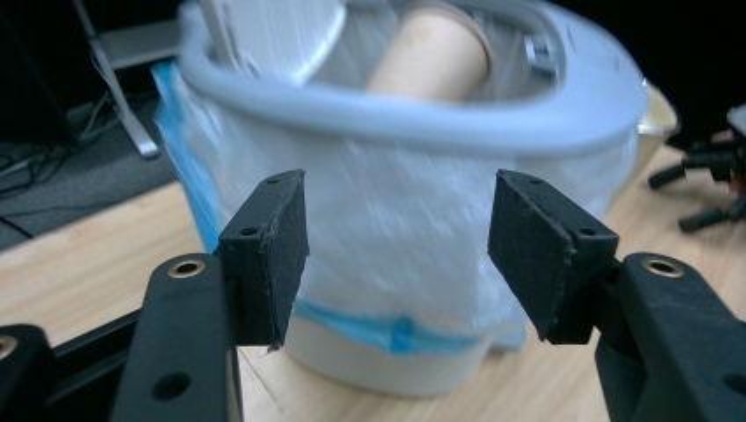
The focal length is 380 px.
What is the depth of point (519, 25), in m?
0.234
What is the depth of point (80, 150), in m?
1.623
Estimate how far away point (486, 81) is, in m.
0.274
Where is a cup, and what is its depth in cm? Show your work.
Position in the image: (437, 62)
Opposite edges: (394, 40), (478, 84)
Size in the image = sqrt((478 - 394)^2 + (84 - 40)^2) = 95 px
Actual size ≈ 6.7 cm
Depth = focal length * actual size / size in the image = 380 * 6.7 / 95 = 26.8 cm
